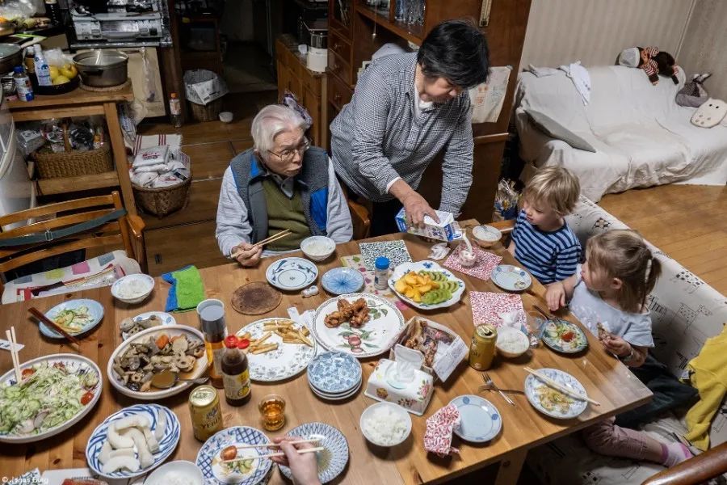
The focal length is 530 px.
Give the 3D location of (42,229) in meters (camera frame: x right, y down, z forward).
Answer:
(-1.34, -0.05, 2.22)

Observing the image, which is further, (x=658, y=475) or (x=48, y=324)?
(x=48, y=324)

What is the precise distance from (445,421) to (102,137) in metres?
3.15

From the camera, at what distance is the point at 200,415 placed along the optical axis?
1.28m

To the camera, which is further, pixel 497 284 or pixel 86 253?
pixel 86 253

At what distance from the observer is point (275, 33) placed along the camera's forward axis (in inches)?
254

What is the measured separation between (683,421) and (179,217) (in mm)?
3224

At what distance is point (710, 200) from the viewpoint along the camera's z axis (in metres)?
4.51

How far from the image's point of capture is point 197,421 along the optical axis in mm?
1301

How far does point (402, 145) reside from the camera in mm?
2301

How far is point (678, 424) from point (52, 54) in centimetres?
374

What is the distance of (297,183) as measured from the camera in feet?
7.30

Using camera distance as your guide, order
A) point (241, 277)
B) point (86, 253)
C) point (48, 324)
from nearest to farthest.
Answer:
point (48, 324) < point (241, 277) < point (86, 253)

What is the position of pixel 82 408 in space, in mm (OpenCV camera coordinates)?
(-736, 435, 1391)

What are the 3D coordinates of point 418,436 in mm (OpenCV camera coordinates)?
(141, 502, 1370)

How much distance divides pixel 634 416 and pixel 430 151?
1.32m

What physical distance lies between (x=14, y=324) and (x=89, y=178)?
77.2 inches

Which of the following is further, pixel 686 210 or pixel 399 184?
pixel 686 210

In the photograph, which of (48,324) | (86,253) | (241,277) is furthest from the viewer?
(86,253)

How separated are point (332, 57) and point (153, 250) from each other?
186 centimetres

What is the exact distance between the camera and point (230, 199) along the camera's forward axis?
2.15m

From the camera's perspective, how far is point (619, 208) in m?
4.30

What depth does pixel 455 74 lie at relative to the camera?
6.29 feet
